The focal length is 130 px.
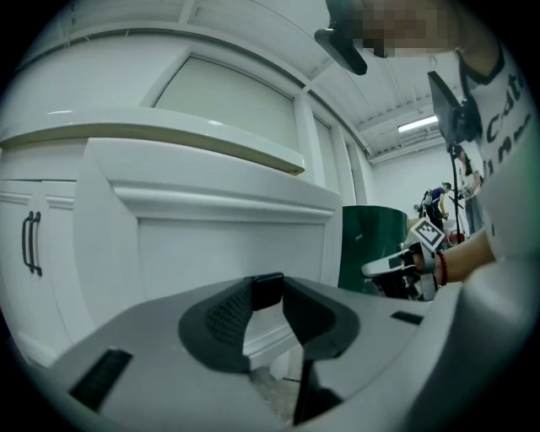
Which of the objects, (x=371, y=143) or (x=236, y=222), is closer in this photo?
(x=236, y=222)

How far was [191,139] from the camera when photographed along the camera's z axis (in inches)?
7.99

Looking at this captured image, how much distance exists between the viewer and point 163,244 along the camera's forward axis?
80 mm

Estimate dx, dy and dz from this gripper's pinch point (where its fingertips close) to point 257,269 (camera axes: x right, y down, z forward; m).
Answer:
(-0.019, -0.002, 0.007)

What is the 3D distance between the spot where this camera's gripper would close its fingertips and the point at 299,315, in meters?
0.04

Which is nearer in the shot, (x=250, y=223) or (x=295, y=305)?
(x=295, y=305)

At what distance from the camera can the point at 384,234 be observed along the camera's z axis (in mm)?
578

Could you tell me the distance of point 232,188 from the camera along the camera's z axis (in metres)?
0.10

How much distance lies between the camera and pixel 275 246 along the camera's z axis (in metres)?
0.13

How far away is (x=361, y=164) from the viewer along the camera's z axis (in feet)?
7.81

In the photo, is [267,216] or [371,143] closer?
[267,216]

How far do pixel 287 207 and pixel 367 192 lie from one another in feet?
9.97

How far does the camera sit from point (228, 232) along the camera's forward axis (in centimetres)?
10.6

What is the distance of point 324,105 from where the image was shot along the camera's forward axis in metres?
1.76

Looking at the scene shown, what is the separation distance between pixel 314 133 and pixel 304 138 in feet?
0.60

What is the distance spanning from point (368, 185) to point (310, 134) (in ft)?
6.87

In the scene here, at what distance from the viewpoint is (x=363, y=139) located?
7.809 feet

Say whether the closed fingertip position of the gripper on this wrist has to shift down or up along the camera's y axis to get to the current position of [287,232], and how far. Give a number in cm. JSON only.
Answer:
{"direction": "up", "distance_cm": 3.6}

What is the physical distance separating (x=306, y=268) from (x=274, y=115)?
1714 mm

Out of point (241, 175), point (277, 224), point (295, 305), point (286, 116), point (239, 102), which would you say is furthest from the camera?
point (286, 116)

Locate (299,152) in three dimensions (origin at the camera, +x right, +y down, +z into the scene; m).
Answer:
(0.365, -0.778, 1.429)

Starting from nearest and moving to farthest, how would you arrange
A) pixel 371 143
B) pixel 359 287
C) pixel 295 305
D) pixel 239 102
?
pixel 295 305 → pixel 359 287 → pixel 239 102 → pixel 371 143

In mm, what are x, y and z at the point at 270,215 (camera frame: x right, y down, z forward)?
(1, -1, 122)

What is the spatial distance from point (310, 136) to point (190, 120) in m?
1.53

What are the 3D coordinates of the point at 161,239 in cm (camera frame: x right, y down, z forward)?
(-8.1, 1.7, 7.9)

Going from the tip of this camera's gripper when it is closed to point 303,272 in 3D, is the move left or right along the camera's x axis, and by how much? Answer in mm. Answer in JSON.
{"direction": "right", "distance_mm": 33}

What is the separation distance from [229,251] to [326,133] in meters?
2.67
